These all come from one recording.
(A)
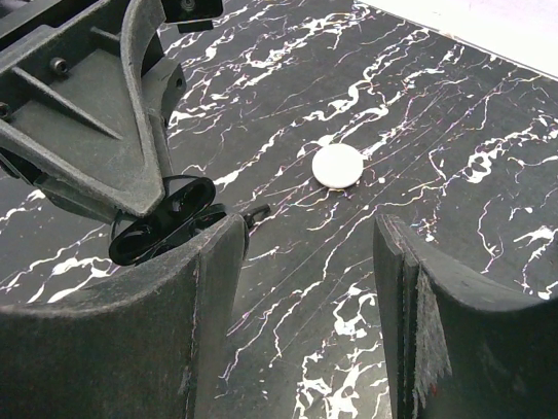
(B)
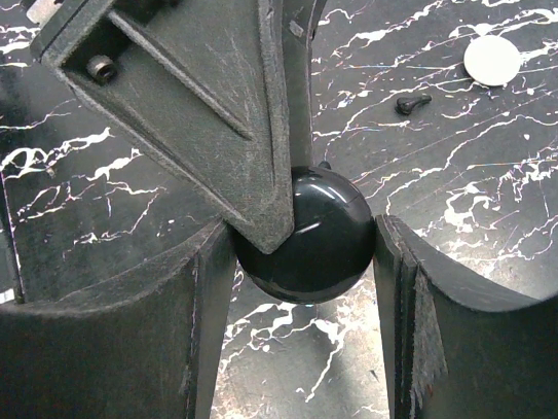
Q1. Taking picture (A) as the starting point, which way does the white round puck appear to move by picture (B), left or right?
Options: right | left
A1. right

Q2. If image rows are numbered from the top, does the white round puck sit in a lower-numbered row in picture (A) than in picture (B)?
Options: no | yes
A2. no

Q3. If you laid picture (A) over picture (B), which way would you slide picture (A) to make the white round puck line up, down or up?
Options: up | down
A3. up

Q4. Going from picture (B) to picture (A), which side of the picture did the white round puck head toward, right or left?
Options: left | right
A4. left

